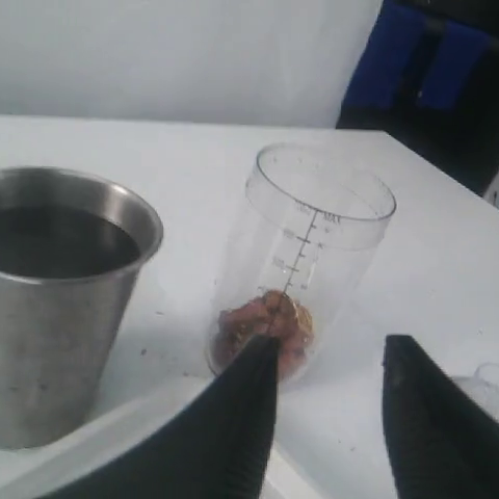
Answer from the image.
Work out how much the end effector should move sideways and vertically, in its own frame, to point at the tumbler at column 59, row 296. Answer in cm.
Left by 10.5 centimetres, then down by 2.5 centimetres.
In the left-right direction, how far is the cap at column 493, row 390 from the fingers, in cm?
Right by 10.4 centimetres.
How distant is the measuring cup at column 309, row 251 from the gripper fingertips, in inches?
Approximately 6.3 inches.
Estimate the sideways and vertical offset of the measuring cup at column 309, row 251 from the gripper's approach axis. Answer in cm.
Left by 0.9 centimetres, then down by 3.8 centimetres.
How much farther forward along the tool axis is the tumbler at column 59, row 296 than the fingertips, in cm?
Approximately 7.9 centimetres.
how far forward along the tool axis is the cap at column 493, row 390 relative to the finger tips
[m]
Approximately 0.164 metres.
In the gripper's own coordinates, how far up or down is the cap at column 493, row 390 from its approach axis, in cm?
Down by 13.6 centimetres.
